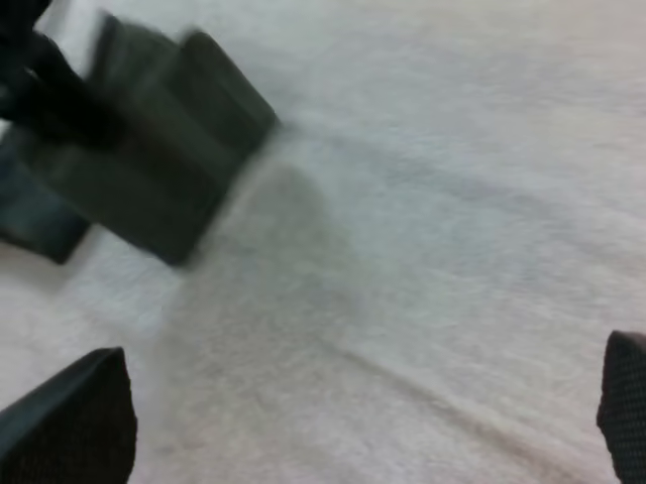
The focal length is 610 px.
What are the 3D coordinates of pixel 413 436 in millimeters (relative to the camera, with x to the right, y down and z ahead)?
(53, 118, 392)

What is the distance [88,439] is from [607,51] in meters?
0.494

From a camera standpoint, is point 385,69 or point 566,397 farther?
point 385,69

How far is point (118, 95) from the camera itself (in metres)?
0.375

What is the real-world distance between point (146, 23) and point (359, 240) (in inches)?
14.34

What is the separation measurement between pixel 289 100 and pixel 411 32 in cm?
12.2

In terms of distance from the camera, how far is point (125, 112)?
1.245 feet

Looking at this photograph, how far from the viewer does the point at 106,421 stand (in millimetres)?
91

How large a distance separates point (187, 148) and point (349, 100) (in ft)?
0.543

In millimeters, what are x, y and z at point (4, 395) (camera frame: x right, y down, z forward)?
(-260, 116, 494)

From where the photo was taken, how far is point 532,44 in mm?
498

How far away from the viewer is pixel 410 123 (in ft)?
1.637

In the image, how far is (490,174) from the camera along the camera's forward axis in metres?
0.458

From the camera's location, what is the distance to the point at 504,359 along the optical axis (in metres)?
0.397

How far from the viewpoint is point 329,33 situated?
1.862 feet

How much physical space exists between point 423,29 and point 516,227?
8.26 inches

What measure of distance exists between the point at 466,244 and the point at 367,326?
92 millimetres

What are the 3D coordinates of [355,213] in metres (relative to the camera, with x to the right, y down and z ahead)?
(0.020, -0.030, 0.477)

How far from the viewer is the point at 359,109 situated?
1.706 feet

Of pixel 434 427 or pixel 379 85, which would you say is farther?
pixel 379 85
